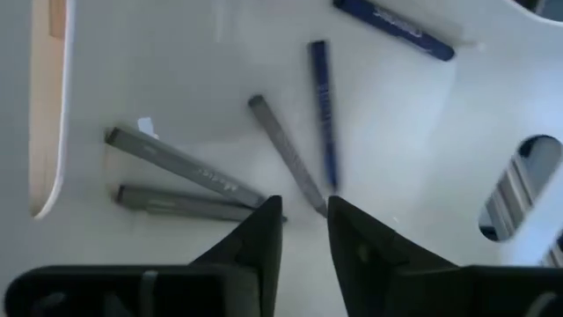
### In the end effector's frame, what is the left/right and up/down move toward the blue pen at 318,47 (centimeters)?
0.6cm right, 6.0cm up

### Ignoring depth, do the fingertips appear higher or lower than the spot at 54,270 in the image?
higher

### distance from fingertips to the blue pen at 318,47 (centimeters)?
7.5cm

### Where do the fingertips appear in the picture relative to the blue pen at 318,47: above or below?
below

